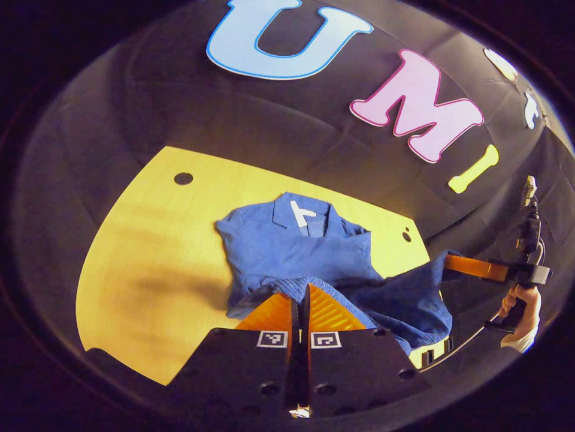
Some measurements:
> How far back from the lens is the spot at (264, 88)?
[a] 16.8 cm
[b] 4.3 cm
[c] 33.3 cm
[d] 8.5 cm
[c] 33.3 cm
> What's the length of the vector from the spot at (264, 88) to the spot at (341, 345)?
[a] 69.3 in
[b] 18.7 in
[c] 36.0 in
[b] 18.7 in
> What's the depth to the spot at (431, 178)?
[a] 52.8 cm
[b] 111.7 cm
[a] 52.8 cm
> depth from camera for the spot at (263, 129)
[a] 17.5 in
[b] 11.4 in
[a] 17.5 in
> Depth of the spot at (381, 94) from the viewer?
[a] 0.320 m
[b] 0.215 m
[a] 0.320 m
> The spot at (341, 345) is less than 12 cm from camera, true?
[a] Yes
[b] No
[a] Yes
